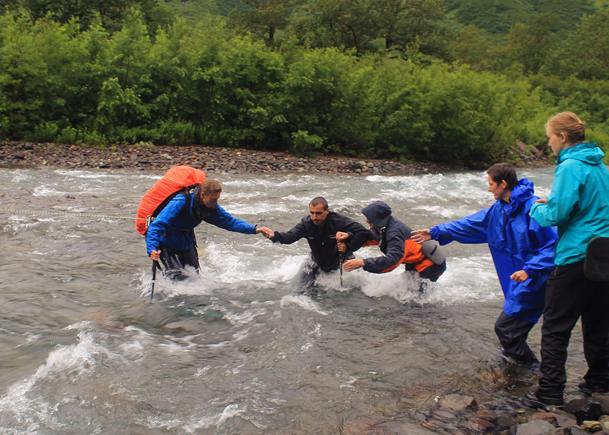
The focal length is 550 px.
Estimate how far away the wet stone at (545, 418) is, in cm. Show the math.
Opposite edges: (531, 417), (558, 425)
Physical span ≈ 22.4 cm
Apparent span = √((558 − 531)² + (425 − 417)²) = 28 px
Depth = focal length × physical span / apparent span = 550 × 22.4 / 28 = 440.0 cm
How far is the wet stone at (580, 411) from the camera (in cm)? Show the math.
Opposite edges: (563, 409), (601, 407)
Physical span ≈ 29.7 cm
Apparent span = √((601 − 563)² + (409 − 407)²) = 38 px
Depth = focal length × physical span / apparent span = 550 × 29.7 / 38 = 429.9 cm
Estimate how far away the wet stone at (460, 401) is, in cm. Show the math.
Opposite edges: (438, 403), (477, 403)
Physical span ≈ 32.9 cm
Apparent span = 477 − 438 = 39 px
Depth = focal length × physical span / apparent span = 550 × 32.9 / 39 = 464.0 cm
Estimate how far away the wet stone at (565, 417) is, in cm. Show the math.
Opposite edges: (550, 412), (576, 424)
Physical span ≈ 22.6 cm
Apparent span = √((576 − 550)² + (424 − 412)²) = 29 px
Depth = focal length × physical span / apparent span = 550 × 22.6 / 29 = 428.6 cm
